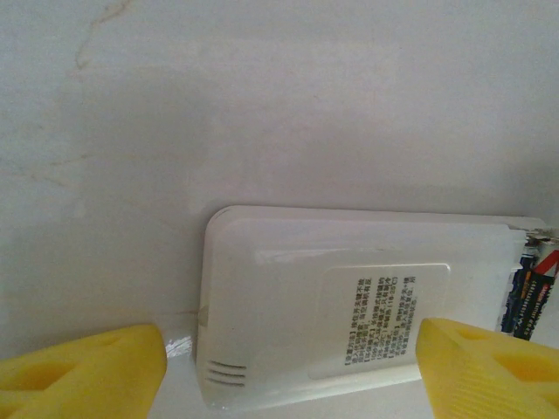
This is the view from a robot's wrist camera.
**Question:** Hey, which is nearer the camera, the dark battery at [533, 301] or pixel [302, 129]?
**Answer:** pixel [302, 129]

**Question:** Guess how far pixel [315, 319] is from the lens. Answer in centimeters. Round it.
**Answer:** around 9 cm

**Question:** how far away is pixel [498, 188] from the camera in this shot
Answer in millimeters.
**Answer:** around 122 mm

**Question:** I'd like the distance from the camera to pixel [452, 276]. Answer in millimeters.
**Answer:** around 100 mm

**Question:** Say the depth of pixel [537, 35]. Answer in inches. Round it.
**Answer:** around 4 in

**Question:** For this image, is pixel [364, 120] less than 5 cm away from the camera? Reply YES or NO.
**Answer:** NO

